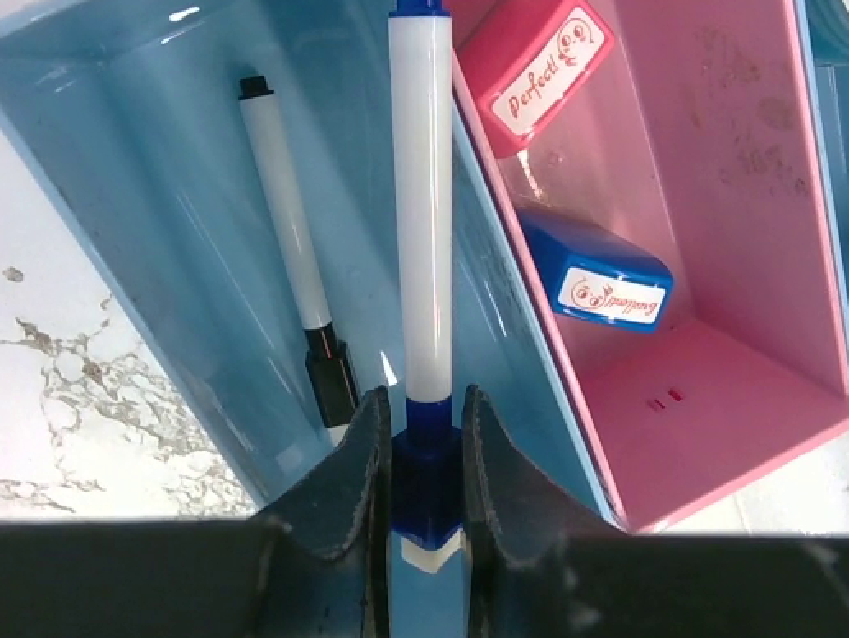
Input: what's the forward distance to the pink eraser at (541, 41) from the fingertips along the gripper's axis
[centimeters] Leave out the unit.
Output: 6
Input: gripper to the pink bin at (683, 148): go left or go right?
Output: right
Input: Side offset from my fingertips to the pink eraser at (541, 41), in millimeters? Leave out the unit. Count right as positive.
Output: 24
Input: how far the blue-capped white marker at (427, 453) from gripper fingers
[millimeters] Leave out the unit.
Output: 25
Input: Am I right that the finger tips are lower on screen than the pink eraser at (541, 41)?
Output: yes
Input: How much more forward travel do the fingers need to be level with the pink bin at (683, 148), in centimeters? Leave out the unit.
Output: 8
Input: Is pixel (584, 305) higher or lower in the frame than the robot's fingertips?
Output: higher
